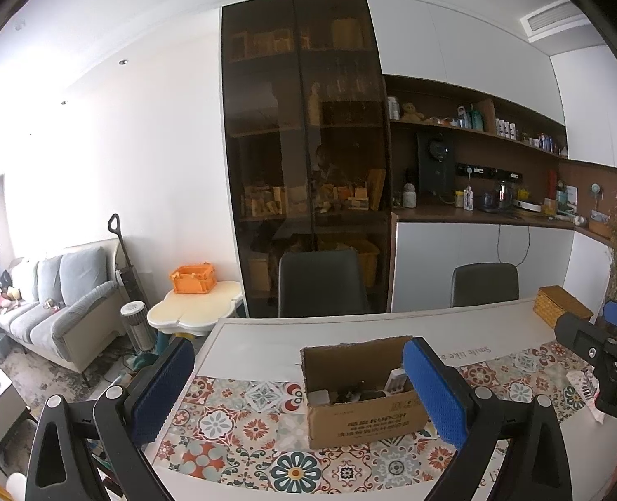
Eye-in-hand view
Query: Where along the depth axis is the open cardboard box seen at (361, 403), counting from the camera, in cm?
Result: 32.6 centimeters
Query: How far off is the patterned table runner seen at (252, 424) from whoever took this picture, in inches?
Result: 17.1 inches
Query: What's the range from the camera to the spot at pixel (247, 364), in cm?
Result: 62.3 centimeters
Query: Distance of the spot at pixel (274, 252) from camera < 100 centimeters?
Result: no
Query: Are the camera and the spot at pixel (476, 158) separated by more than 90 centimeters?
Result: yes
